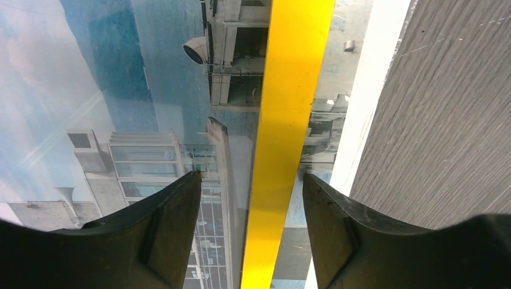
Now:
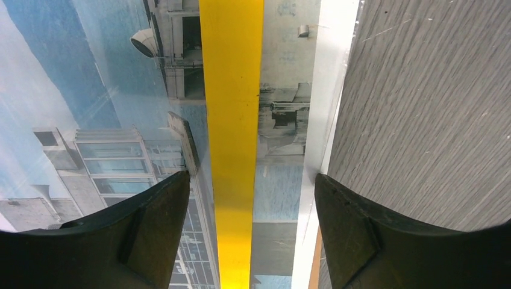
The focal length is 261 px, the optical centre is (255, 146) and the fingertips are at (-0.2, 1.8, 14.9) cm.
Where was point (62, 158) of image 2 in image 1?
[92, 160]
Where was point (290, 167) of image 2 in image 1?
[318, 173]
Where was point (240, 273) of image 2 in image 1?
[263, 276]
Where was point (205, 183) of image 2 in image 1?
[233, 188]
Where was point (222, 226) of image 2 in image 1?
[253, 230]
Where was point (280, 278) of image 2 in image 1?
[294, 282]
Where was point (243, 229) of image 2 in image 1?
[275, 233]
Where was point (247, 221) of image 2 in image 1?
[280, 226]
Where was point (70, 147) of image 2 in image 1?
[103, 149]
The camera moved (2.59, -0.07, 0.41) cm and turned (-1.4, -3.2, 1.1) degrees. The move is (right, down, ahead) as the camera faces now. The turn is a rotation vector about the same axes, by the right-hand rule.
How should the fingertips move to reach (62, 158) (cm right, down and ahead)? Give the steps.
Same point in image 1: (92, 160)
Lens distortion: small
With the camera's turn undone = (92, 160) rotated by (1.4, 3.2, -1.1) degrees = (112, 156)
Parallax in x = 112 − 62 = 50 px
Pixels from centre = 112 − 255 = -143 px
Depth = (focal length × move right − pixels from centre × move ahead) ÷ parallax = (261 × 2.59 − (-143) × 0.41) ÷ 50 = (675.99 − (-58.63)) ÷ 50 = 734.62 ÷ 50 = 14.7 cm
Right of the camera = (x − centre x) × depth ÷ focal length = (62 − 255) × 14.7 ÷ 261 = -10.9 cm
Down from the camera = (y − centre y) × depth ÷ focal length = (158 − 146) × 14.7 ÷ 261 = 0.7 cm
Offset = (right, down, depth) − fingertips = (-10.9, 0.7, 14.7) − (-0.2, 1.8, 14.9) = (-10.7, -1.1, -0.2) cm
Would the fingertips close on that exact spot? no
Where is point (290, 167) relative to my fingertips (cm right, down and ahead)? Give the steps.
Same point in image 1: (318, 173)
Lens distortion: small
With the camera's turn undone = (318, 173) rotated by (1.4, 3.2, -1.1) degrees = (334, 166)
Parallax in x = 334 − 290 = 44 px
Pixels from centre = 334 − 255 = 79 px
Depth = (focal length × move right − pixels from centre × move ahead) ÷ parallax = (261 × 2.59 − 79 × 0.41) ÷ 44 = (675.99 − 32.39) ÷ 44 = 643.6 ÷ 44 = 14.6 cm
Right of the camera = (x − centre x) × depth ÷ focal length = (290 − 255) × 14.6 ÷ 261 = 2.0 cm
Down from the camera = (y − centre y) × depth ÷ focal length = (167 − 146) × 14.6 ÷ 261 = 1.2 cm
Offset = (right, down, depth) − fingertips = (2.0, 1.2, 14.6) − (-0.2, 1.8, 14.9) = (2.2, -0.6, -0.3) cm
Would the fingertips close on that exact spot? maybe
